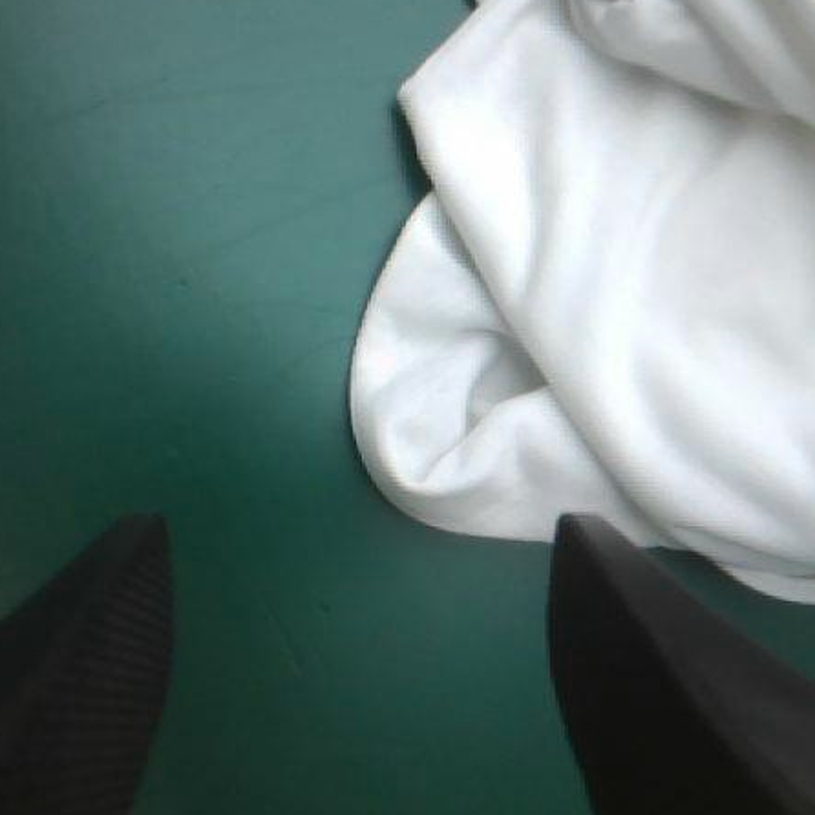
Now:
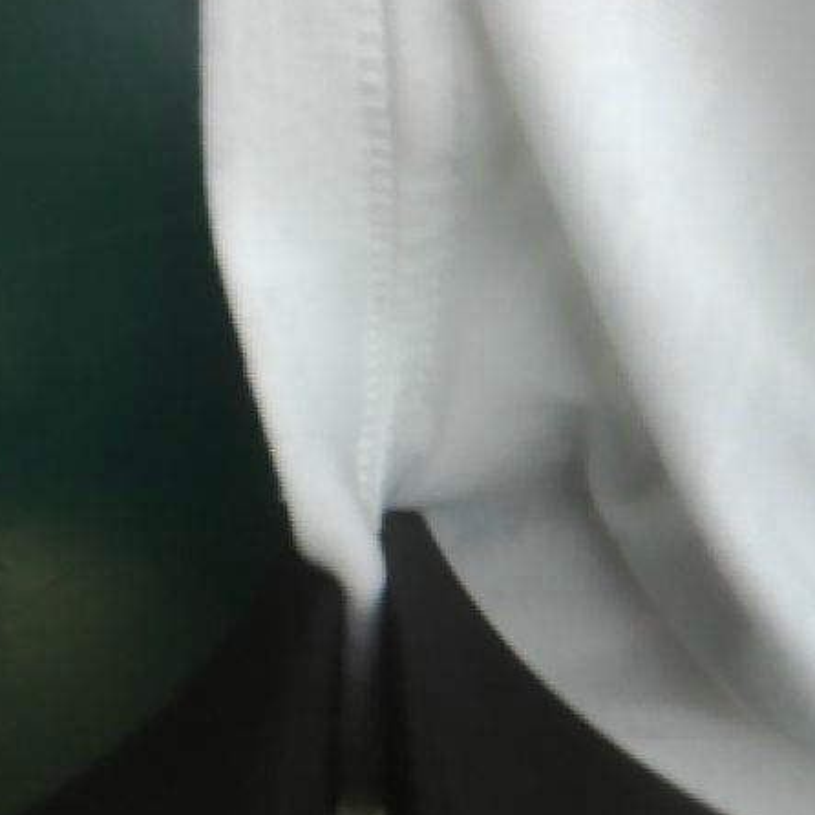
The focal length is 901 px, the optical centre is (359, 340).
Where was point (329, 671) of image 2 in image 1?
on the gripper
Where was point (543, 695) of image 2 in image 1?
on the gripper
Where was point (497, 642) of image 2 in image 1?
on the gripper
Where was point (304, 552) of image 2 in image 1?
on the gripper
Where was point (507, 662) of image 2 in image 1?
on the gripper
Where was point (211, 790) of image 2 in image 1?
on the gripper
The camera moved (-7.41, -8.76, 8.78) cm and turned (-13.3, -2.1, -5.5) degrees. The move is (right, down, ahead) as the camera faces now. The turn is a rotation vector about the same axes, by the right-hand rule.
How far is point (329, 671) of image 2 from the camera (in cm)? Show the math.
In image 1: it moves with the camera, so can't triangulate
Estimated depth ≈ 8.2 cm
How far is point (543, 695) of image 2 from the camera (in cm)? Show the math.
In image 1: it moves with the camera, so can't triangulate
Estimated depth ≈ 7.6 cm
